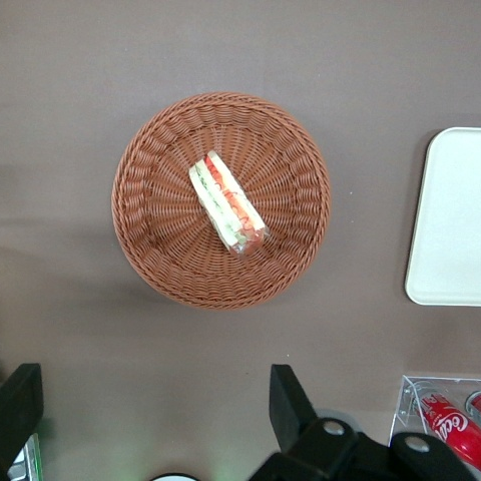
1. Which side of the basket located at (166, 241) do I nudge, right or left, so it ends up closer to the middle of the image?
Left
2. If this image were split down the middle into two tiles, which tile would hold the part of the basket located at (166, 241), right or left?
Left
